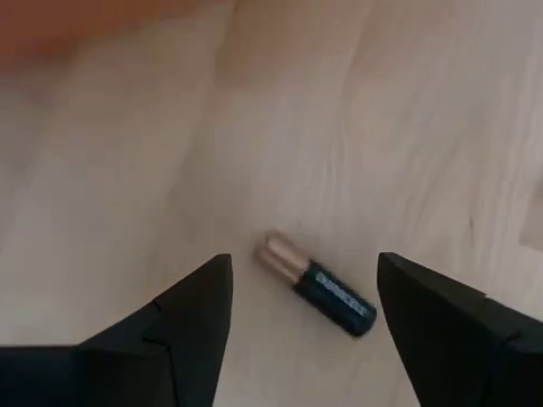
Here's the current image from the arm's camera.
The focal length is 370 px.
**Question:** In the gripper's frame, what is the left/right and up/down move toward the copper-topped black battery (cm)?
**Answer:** right: 0.5 centimeters / down: 1.4 centimeters

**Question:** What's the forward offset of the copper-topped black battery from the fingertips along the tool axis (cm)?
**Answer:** ~1.5 centimeters

